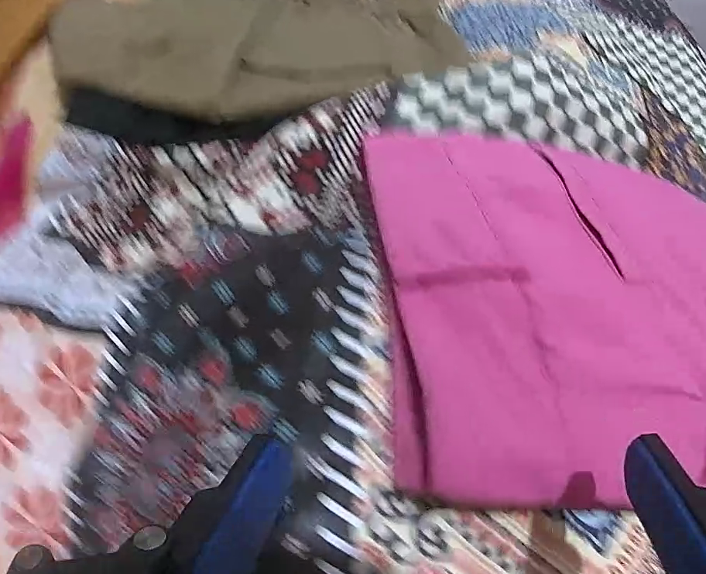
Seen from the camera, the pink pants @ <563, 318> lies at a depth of 0.164 m.
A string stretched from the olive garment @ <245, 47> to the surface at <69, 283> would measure 0.222 m.
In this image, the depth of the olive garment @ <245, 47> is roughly 0.340 m.
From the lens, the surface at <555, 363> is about 0.151 m away.
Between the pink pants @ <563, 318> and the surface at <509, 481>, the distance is 0.068 m.
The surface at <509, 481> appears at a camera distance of 0.125 m.
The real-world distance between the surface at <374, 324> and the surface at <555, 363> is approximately 0.067 m.
